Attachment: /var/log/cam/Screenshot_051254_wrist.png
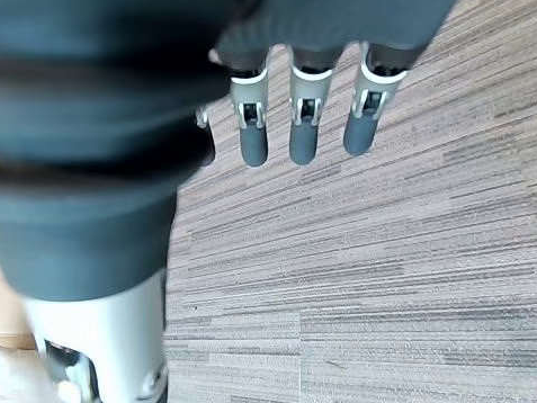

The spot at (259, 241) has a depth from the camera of 38 inches.
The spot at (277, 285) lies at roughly 34 inches from the camera.
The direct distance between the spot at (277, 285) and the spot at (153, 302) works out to 33 inches.
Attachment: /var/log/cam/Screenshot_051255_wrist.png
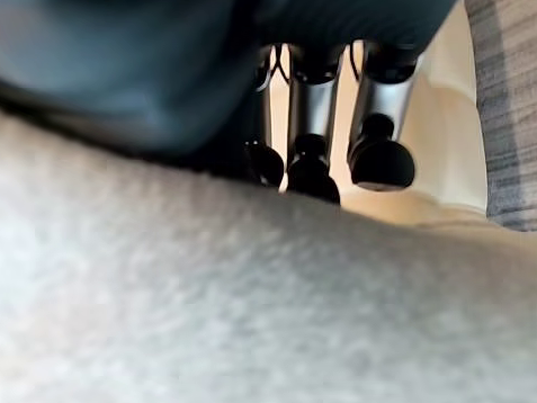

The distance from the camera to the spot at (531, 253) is 3 inches.
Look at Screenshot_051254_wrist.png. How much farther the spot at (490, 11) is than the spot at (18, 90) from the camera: 29 inches.
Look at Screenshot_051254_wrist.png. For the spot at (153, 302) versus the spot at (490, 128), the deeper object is the spot at (490, 128).
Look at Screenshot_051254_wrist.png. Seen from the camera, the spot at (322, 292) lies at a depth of 31 inches.
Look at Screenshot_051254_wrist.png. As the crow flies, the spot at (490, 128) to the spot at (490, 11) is 10 inches.
